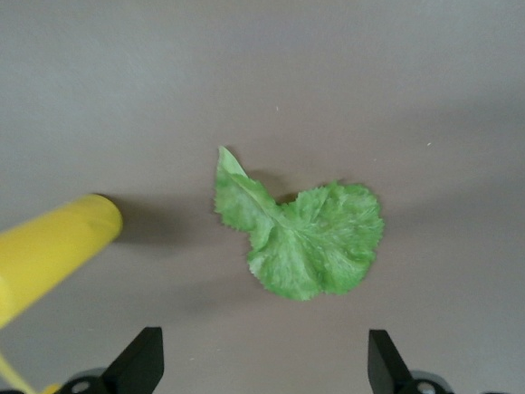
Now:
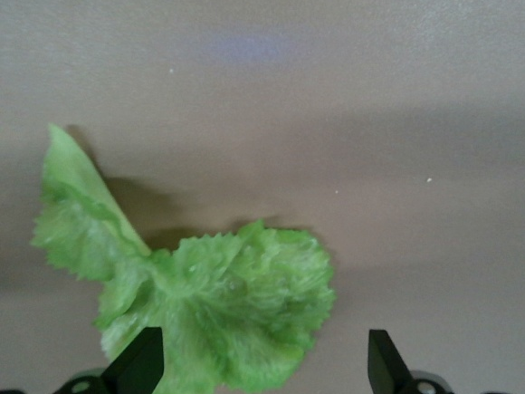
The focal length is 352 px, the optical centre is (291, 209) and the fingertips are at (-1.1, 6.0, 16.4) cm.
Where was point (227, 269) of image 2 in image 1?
[318, 213]
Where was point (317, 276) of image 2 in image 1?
[371, 210]
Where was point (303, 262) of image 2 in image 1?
[362, 202]
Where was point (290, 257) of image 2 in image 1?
[353, 200]
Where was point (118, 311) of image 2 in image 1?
[259, 248]
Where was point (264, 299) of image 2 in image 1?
[342, 228]
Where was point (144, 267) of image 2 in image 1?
[273, 218]
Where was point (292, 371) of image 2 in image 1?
[364, 275]
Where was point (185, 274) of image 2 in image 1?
[300, 213]
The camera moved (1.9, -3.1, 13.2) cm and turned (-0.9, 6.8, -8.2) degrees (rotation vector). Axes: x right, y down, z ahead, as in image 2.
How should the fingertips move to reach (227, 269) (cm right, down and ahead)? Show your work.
In image 1: (318, 213)
Lens distortion: small
With the camera's turn undone = (318, 213) rotated by (0.9, -6.8, 8.2) degrees = (276, 208)
Parallax in y = 208 − 269 = -61 px
Pixels from centre = 208 − 209 = -1 px
Depth = (focal length × move down − pixels from centre × move ahead) / parallax = (352 × (-3.1) − (-1) × 13.2) / (-61) = (-1091.2 − (-13.2)) / (-61) = -1078 / (-61) = 17.7 cm
Right of the camera = (x − centre x) × depth / focal length = (227 − 291) × 17.7 / 352 = -3.2 cm
Down from the camera = (y − centre y) × depth / focal length = (269 − 209) × 17.7 / 352 = 3.0 cm
Offset = (right, down, depth) − fingertips = (-3.2, 3.0, 17.7) − (-1.1, 6.0, 16.4) = (-2.1, -3.0, 1.3) cm
Would the fingertips close on that exact spot? no
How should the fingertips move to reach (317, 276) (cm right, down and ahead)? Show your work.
In image 1: (371, 210)
Lens distortion: small
With the camera's turn undone = (371, 210) rotated by (0.9, -6.8, 8.2) degrees = (328, 213)
Parallax in y = 213 − 276 = -63 px
Pixels from centre = 213 − 209 = 4 px
Depth = (focal length × move down − pixels from centre × move ahead) / parallax = (352 × (-3.1) − 4 × 13.2) / (-63) = (-1091.2 − 52.8) / (-63) = -1144 / (-63) = 18.2 cm
Right of the camera = (x − centre x) × depth / focal length = (317 − 291) × 18.2 / 352 = 1.3 cm
Down from the camera = (y − centre y) × depth / focal length = (276 − 209) × 18.2 / 352 = 3.5 cm
Offset = (right, down, depth) − fingertips = (1.3, 3.5, 18.2) − (-1.1, 6.0, 16.4) = (2.4, -2.5, 1.8) cm
Would the fingertips close on that exact spot? no
